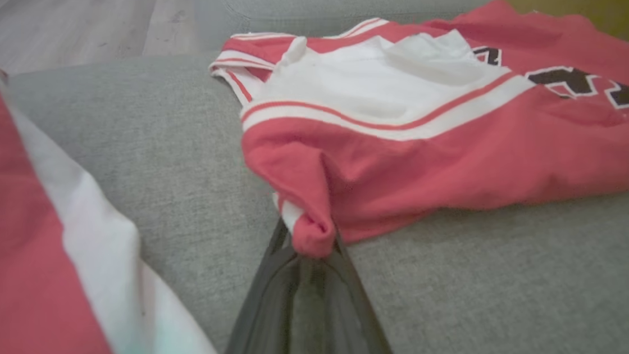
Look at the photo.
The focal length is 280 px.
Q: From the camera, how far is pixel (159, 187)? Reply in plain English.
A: In this image, the depth of pixel (159, 187) is roughly 4.5 inches.
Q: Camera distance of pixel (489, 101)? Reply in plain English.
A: Pixel (489, 101) lies at roughly 5.5 inches from the camera.
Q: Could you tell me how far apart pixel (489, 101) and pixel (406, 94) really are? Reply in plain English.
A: Between pixel (489, 101) and pixel (406, 94), the distance is 1.6 inches.
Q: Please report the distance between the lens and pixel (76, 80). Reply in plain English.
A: From the lens, pixel (76, 80) is about 7.2 inches away.
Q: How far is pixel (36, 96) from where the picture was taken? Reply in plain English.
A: In this image, the depth of pixel (36, 96) is roughly 6.5 inches.
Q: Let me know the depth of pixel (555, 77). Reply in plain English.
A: The distance between the camera and pixel (555, 77) comes out to 7.8 inches.
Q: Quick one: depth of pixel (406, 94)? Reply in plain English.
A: Pixel (406, 94) has a depth from the camera of 5.9 inches.
